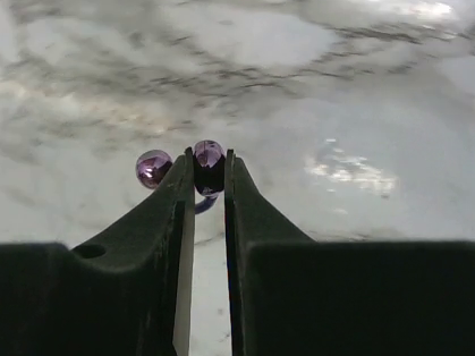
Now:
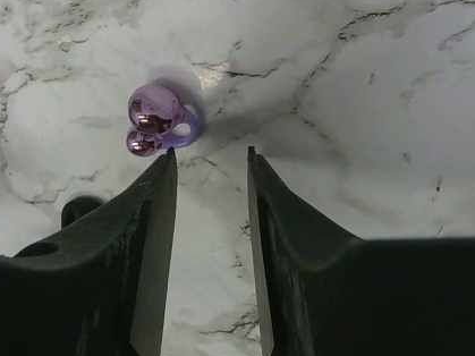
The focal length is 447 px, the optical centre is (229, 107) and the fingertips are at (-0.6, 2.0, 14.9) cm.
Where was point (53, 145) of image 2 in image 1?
out of view
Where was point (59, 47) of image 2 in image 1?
[32, 139]
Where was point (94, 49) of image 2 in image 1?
[59, 157]
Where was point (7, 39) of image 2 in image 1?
out of view
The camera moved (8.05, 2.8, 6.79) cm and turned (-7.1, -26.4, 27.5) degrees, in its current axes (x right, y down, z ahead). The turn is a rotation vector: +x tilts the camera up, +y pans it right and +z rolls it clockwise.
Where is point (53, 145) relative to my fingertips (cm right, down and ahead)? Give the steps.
Same point in image 1: out of view, so can't triangulate
Depth ≈ 19.0 cm
Right of the camera = (x − centre x) × depth ÷ focal length = (53 − 229) × 19.0 ÷ 447 = -7.5 cm
Down from the camera = (y − centre y) × depth ÷ focal length = (145 − 107) × 19.0 ÷ 447 = 1.6 cm
Offset = (right, down, depth) − fingertips = (-7.5, 1.6, 19.0) − (-0.6, 2.0, 14.9) = (-6.9, -0.4, 4.1) cm
Would closing now pinch that exact spot? no
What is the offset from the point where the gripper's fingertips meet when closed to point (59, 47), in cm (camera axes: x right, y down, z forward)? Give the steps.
Same point in image 1: (32, 139)
Lens distortion: small
With the camera's turn undone = (32, 139) rotated by (7.1, 26.4, -27.5) degrees = (264, 118)
Disparity in x = 264 − 59 = 205 px
Pixels from centre = 264 − 229 = 35 px
Depth = (focal length × move right − pixels from centre × move ahead) ÷ disparity = (447 × 8.05 − 35 × 6.79) ÷ 205 = (3598.35 − 237.65) ÷ 205 = 3360.7 ÷ 205 = 16.4 cm
Right of the camera = (x − centre x) × depth ÷ focal length = (59 − 229) × 16.4 ÷ 447 = -6.2 cm
Down from the camera = (y − centre y) × depth ÷ focal length = (47 − 107) × 16.4 ÷ 447 = -2.2 cm
Offset = (right, down, depth) − fingertips = (-6.2, -2.2, 16.4) − (-0.6, 2.0, 14.9) = (-5.6, -4.2, 1.5) cm
Would closing now pinch that exact spot? no
